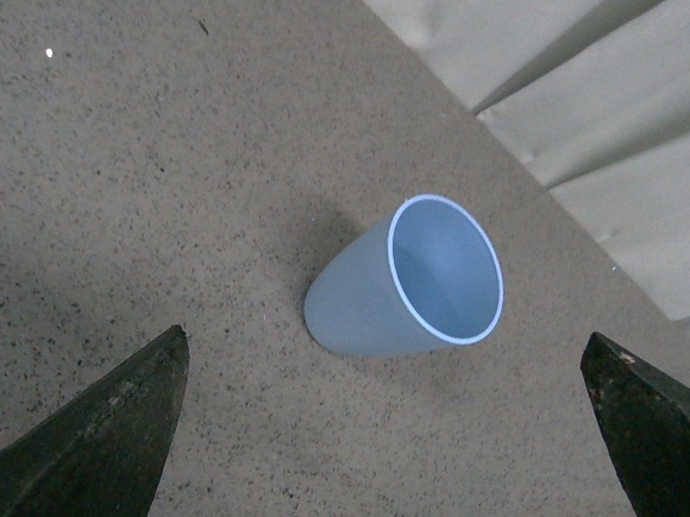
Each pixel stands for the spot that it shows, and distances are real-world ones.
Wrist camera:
the spot at pixel (340,383) to the spot at pixel (684,250) dist	18in
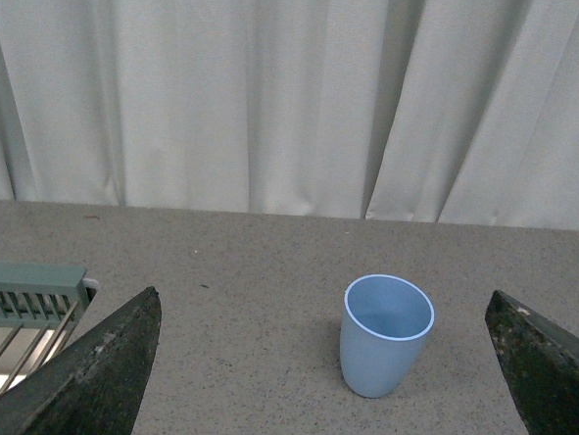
the spot at pixel (564,339) to the spot at pixel (562,268) dist	25in
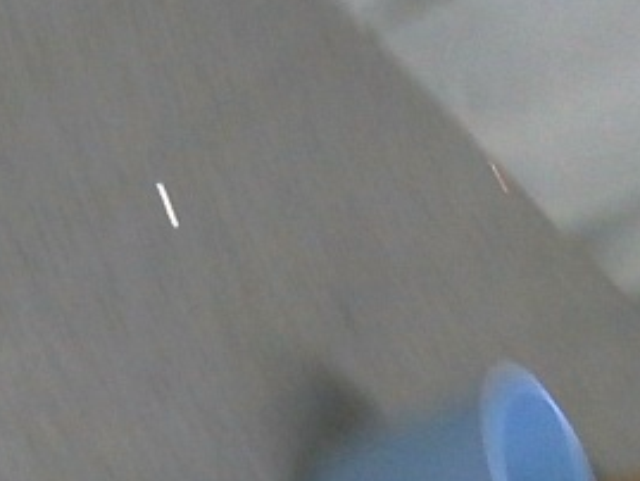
the spot at pixel (339,25) to the spot at pixel (346,241) dist	7in
